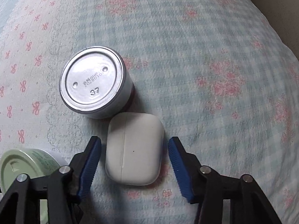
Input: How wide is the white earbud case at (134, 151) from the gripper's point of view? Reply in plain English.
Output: Measured across, the white earbud case at (134, 151) comes to 4.3 cm.
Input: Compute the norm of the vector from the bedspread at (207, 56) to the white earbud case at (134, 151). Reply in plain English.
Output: The 3D distance between the bedspread at (207, 56) and the white earbud case at (134, 151) comes to 11.5 cm.
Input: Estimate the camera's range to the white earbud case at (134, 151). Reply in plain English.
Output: The camera depth at the white earbud case at (134, 151) is 10.7 cm.
